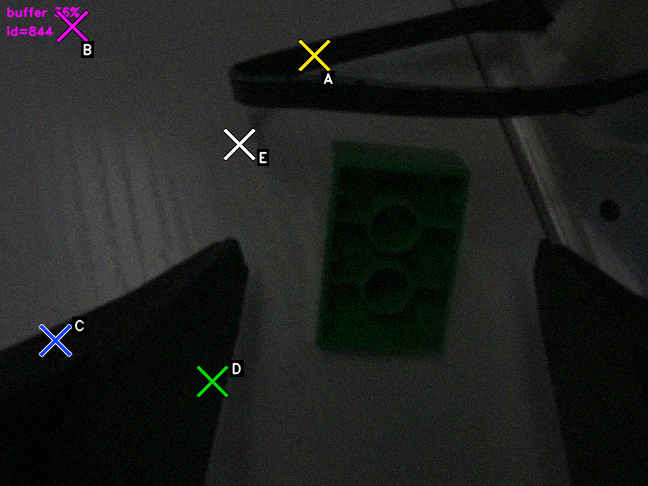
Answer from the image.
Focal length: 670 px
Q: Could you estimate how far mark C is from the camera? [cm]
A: 10.1cm
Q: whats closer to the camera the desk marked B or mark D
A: Mark D
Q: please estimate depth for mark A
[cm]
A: 17.2cm
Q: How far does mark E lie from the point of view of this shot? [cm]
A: 18.1cm
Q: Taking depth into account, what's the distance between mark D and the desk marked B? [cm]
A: 10.8cm
